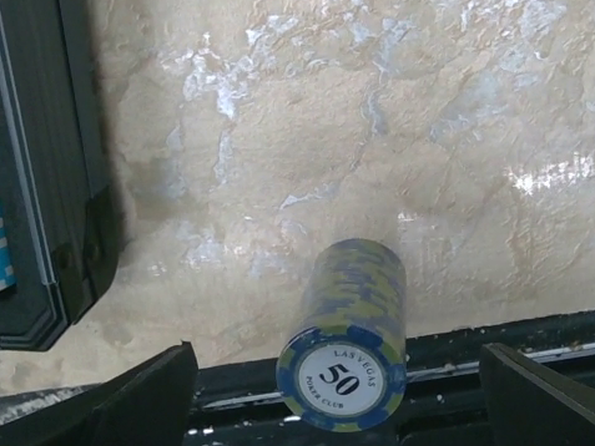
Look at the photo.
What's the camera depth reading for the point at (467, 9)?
182 mm
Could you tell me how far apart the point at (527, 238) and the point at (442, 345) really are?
59 mm
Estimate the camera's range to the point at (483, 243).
211 mm
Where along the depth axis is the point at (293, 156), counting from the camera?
211 mm
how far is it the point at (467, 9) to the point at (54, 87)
140 mm
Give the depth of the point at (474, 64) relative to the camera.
188 mm
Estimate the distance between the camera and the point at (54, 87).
182 mm
